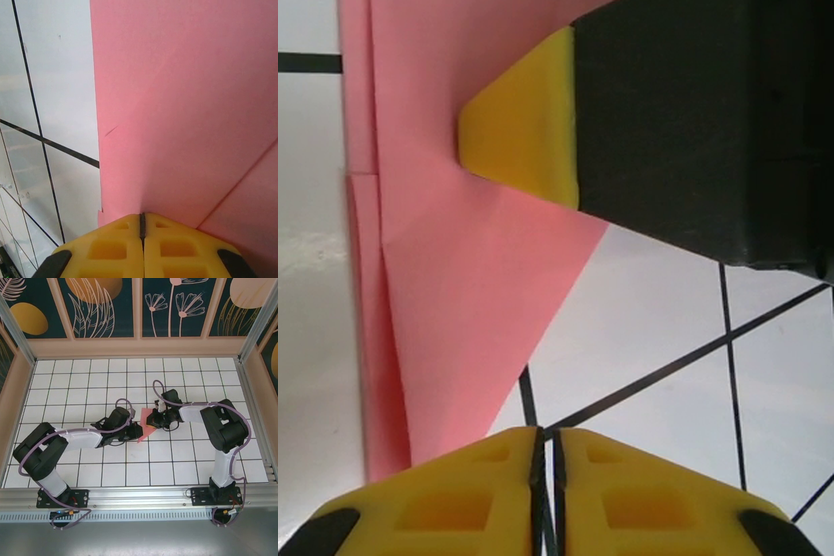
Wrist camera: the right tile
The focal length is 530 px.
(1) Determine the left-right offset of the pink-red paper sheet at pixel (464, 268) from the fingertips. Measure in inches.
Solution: I need to move sideways to line up with the pink-red paper sheet at pixel (464, 268), and the move is 0.8in to the left.
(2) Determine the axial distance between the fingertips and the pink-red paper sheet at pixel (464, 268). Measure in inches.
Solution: Depth-wise, along the approach, the pink-red paper sheet at pixel (464, 268) lies in front of the fingers by 1.9in.
